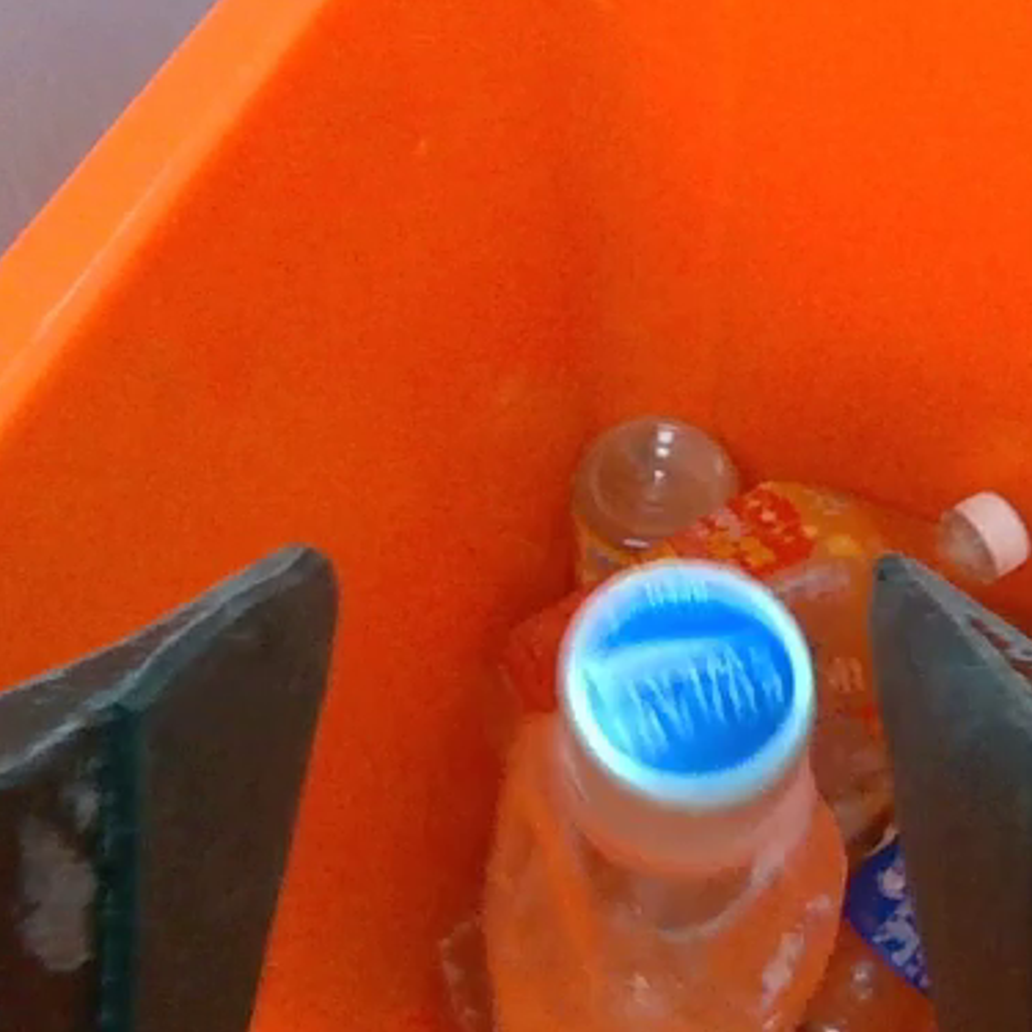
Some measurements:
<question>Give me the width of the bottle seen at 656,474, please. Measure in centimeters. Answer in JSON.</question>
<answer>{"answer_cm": 6.1}</answer>
